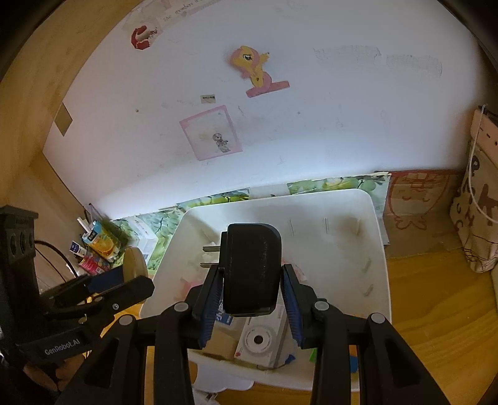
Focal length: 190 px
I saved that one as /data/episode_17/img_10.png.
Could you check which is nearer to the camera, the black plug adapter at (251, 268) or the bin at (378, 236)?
the black plug adapter

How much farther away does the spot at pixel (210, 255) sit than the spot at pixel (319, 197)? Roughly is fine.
9cm

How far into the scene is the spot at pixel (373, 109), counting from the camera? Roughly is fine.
20cm

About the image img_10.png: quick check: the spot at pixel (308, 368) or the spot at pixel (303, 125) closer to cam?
the spot at pixel (308, 368)

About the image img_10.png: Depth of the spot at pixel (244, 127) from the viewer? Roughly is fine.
25cm

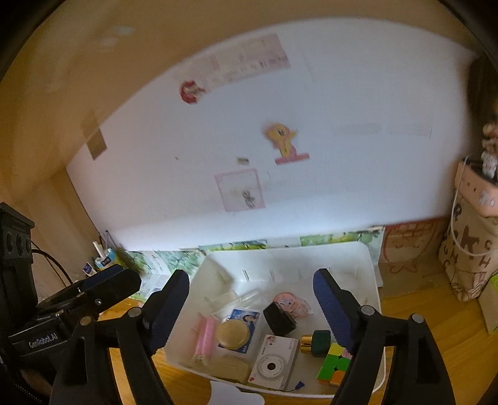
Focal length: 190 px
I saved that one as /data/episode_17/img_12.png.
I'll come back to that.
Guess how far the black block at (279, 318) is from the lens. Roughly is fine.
28cm

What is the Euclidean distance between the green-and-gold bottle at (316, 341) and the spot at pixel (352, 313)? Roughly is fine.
20cm

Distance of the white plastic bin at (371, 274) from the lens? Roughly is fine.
23cm

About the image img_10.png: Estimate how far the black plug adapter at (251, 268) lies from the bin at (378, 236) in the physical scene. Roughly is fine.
15cm

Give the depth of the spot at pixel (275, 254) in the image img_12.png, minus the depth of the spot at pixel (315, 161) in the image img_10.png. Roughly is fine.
11cm

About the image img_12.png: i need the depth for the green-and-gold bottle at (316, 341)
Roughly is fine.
22cm

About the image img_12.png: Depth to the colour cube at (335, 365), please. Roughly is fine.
18cm

